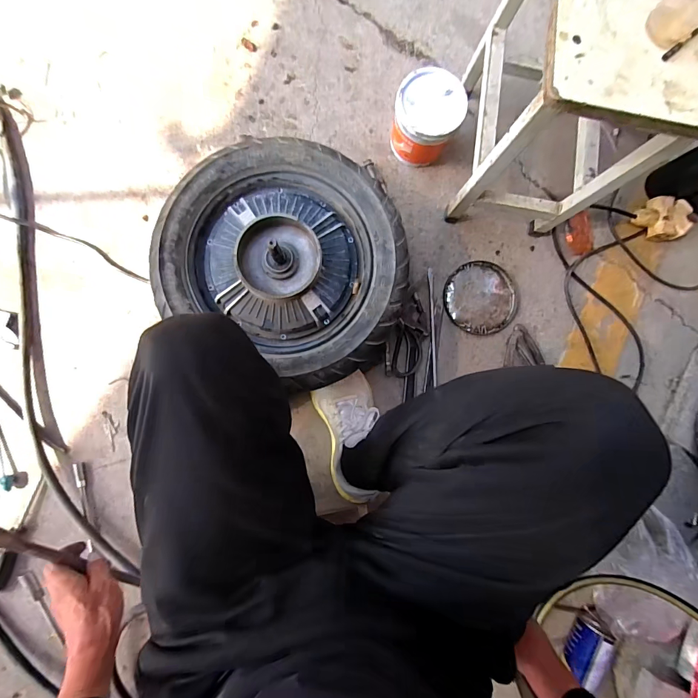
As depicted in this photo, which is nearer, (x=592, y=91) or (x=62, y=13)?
(x=592, y=91)

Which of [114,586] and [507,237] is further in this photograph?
[507,237]

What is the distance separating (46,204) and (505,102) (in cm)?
89.7

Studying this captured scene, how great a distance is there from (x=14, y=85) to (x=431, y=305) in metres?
0.898

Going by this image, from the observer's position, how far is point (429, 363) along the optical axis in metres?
0.730

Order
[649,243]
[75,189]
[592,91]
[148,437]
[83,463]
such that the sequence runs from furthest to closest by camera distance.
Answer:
[649,243], [75,189], [83,463], [592,91], [148,437]

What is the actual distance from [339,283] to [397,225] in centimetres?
12.3

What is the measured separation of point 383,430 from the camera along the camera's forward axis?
51.9 centimetres

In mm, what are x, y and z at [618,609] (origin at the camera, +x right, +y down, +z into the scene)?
(508, 490, 704)

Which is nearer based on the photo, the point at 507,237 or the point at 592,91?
the point at 592,91

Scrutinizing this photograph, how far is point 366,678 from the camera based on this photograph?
1.013ft

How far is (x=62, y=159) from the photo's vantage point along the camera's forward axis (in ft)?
2.333

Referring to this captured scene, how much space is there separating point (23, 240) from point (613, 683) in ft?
4.567

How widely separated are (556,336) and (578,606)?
0.529 metres

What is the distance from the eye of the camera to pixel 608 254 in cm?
78.7

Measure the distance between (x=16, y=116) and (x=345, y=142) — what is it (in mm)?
617

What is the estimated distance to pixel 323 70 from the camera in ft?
2.474

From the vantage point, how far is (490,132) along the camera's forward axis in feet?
2.016

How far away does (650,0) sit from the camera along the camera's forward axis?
41.9cm

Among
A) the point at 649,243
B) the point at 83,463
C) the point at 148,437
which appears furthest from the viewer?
the point at 649,243

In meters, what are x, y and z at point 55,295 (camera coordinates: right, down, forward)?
(-0.530, -0.097, 0.677)

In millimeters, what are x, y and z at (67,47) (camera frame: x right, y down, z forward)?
(-558, -598, 743)

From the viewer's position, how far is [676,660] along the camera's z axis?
0.676 m
